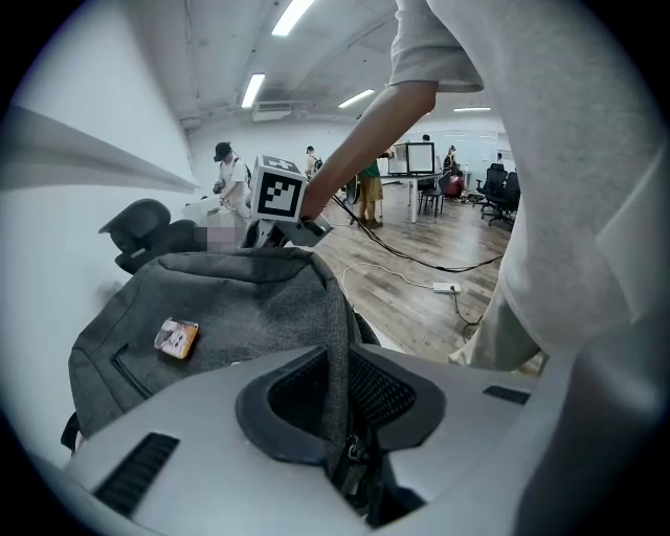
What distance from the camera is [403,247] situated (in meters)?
1.814

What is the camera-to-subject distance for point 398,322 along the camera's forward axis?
1015 millimetres

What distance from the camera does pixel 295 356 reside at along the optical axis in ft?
0.299

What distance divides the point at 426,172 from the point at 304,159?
3.548 m

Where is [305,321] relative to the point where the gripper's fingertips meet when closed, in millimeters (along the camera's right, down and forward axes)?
(-36, -3, 32)

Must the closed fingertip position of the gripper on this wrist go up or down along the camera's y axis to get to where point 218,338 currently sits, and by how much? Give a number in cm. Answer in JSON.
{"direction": "down", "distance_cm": 2.3}

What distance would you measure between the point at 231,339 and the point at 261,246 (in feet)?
0.473

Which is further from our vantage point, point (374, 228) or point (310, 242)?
point (374, 228)

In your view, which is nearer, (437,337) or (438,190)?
(437,337)

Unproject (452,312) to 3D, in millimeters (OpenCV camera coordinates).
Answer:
(853, 323, 975)

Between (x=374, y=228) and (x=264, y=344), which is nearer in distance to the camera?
(x=264, y=344)

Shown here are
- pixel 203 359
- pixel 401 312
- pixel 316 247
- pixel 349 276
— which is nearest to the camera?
pixel 203 359

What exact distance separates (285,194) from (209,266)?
15.5cm

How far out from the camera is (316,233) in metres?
0.274

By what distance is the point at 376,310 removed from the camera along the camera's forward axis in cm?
113.7

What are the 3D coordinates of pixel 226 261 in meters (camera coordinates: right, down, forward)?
(-0.155, -0.010, 0.199)

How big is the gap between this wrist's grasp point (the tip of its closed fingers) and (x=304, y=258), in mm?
116

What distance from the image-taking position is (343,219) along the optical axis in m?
3.078

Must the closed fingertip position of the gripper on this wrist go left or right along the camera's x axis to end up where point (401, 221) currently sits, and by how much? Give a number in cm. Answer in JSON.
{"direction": "right", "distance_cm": 111.0}

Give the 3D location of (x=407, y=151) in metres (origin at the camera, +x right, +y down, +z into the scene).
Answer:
(1.043, -1.698, 1.861)

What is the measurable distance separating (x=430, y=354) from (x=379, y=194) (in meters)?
2.248

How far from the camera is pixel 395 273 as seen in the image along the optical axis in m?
1.449

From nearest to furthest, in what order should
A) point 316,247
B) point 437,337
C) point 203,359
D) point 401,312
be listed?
point 203,359 → point 437,337 → point 401,312 → point 316,247

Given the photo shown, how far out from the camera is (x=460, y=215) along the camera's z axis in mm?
2450

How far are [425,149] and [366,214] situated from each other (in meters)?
1.398

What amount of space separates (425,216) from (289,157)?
383.9 cm

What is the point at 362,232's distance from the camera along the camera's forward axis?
7.709 feet
